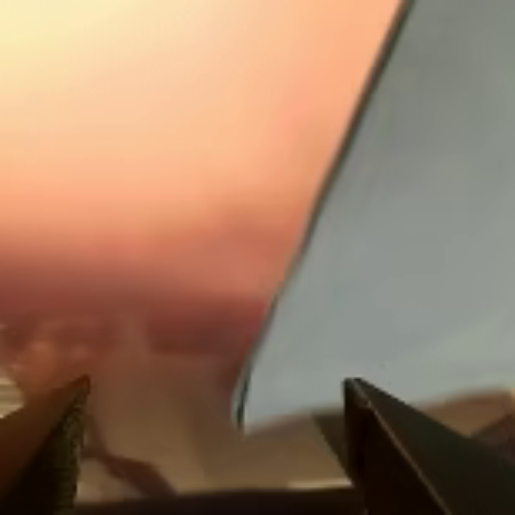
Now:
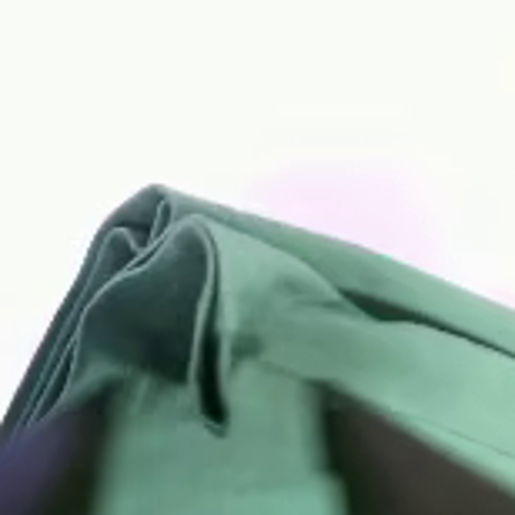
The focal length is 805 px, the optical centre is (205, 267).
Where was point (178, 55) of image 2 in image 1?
out of view
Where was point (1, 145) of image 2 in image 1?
out of view
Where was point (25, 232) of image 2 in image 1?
out of view
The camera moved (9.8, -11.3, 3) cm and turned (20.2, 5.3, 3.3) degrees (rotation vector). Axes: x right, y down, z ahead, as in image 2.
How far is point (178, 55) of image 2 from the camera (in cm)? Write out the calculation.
Same point in image 1: out of view, so can't triangulate
Depth ≈ 20.0 cm
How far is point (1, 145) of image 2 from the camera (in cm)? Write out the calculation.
Same point in image 1: out of view, so can't triangulate
Depth ≈ 18.7 cm
